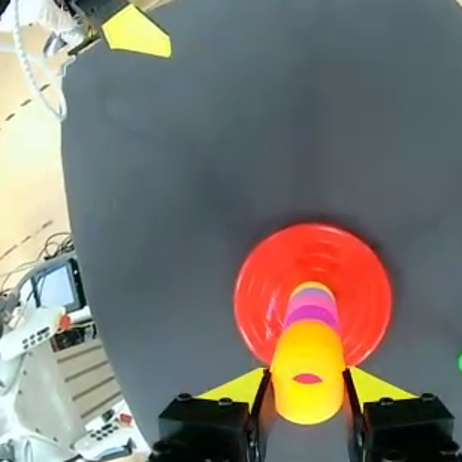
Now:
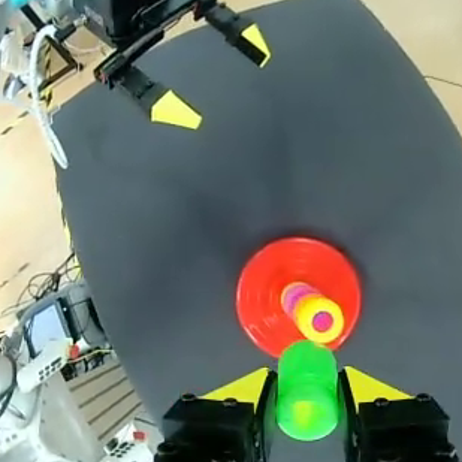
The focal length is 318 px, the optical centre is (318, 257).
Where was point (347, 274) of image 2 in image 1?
[377, 275]
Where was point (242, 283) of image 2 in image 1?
[246, 271]
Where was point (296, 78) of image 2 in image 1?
[340, 35]
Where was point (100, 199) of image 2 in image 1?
[101, 159]
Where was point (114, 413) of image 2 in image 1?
[99, 393]
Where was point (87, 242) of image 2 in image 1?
[81, 206]
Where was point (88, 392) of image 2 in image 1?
[76, 366]
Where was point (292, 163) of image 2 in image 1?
[325, 132]
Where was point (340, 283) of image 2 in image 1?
[366, 285]
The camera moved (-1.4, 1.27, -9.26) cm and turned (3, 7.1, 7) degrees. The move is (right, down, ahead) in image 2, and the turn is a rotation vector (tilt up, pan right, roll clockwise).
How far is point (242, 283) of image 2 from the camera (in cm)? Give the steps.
Match in image 1: (246, 271)
Lens distortion: small
With the camera's turn undone = (246, 271) rotated by (-3, -7.1, -7) degrees = (206, 300)
Disparity in x = 206 − 242 = -36 px
Pixels from centre = 206 − 318 = -112 px
Depth = (focal length × move right − pixels from centre × move ahead) / disparity = (318 × (-1.4) − (-112) × (-9.26)) / (-36) = (-445.2 − 1037.12) / (-36) = -1482.32 / (-36) = 41.2 cm
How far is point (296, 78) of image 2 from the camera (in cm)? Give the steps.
Match in image 1: (340, 35)
Lens distortion: too large to triangulate
Depth by eye ≈ 45.6 cm
